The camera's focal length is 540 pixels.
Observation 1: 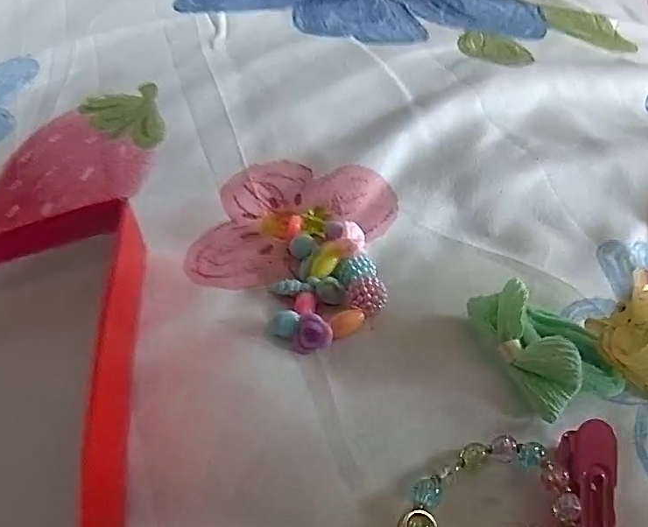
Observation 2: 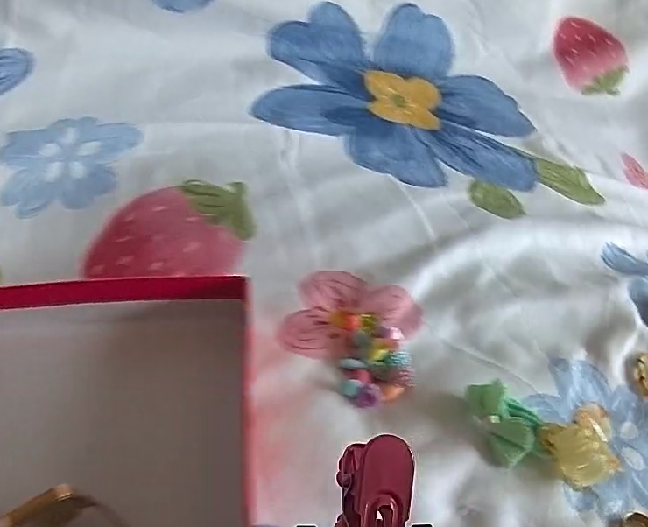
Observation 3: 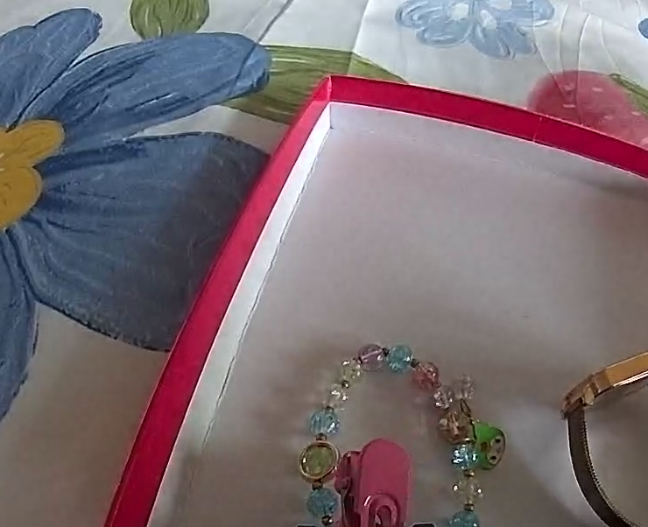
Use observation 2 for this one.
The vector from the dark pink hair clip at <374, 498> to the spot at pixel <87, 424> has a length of 17.4 centimeters.
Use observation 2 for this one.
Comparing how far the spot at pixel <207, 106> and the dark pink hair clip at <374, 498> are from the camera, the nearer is the dark pink hair clip at <374, 498>.
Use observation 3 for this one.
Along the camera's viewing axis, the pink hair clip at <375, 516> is 11.0 centimeters out.
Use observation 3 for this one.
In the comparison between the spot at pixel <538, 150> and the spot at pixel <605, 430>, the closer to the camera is the spot at pixel <605, 430>.
